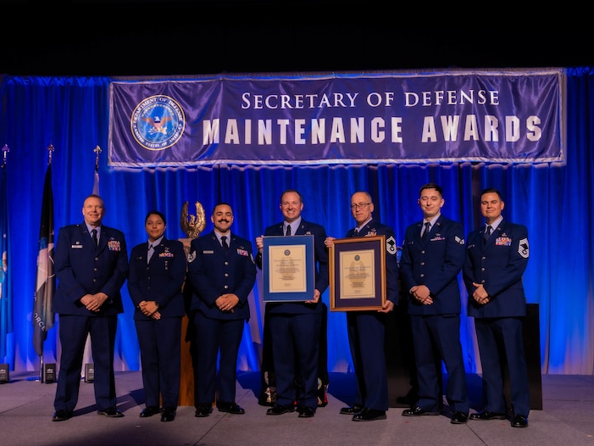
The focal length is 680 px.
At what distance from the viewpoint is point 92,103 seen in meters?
7.65

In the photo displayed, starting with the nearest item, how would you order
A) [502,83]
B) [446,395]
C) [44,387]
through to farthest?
[446,395] < [44,387] < [502,83]

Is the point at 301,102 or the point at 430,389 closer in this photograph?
the point at 430,389

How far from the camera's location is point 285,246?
14.9 feet

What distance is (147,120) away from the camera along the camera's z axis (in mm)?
7383

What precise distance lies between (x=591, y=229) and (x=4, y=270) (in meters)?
6.12

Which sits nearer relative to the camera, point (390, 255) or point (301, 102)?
point (390, 255)

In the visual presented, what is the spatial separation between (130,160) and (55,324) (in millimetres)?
1907

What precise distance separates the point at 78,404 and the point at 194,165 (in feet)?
10.2

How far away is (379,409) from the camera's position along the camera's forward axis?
440cm

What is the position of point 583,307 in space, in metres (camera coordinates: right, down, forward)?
(2.95, 0.87, 7.05)

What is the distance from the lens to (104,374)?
456cm

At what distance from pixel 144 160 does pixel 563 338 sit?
4.79 m

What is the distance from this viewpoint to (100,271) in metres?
4.56

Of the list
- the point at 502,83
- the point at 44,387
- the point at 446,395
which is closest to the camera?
the point at 446,395

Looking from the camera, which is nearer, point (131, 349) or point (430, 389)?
point (430, 389)

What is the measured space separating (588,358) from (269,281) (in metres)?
4.15

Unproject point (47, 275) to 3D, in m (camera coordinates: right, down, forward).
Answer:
(-2.41, 0.50, 6.55)

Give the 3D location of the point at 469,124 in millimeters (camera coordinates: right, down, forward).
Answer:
(1797, -1031, 7147)

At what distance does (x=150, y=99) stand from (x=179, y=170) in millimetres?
821

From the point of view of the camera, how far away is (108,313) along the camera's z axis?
458 centimetres

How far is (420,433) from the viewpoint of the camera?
13.1ft

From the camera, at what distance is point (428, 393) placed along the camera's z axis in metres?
4.54
